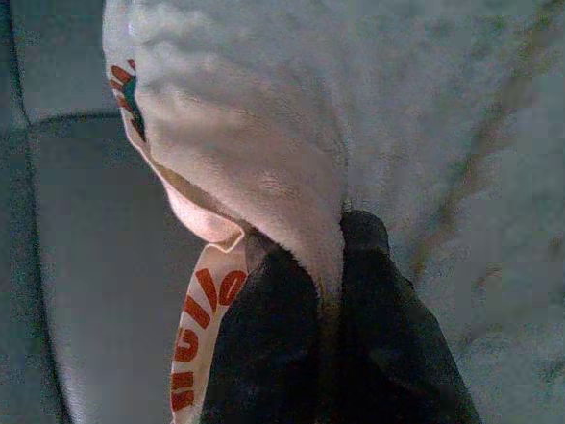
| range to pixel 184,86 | 105 mm |
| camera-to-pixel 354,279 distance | 64 mm |
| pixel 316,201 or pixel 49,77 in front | Pixel 316,201 |
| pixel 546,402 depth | 78 mm |
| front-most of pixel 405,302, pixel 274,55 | Pixel 405,302 |
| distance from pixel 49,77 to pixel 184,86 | 240 mm |
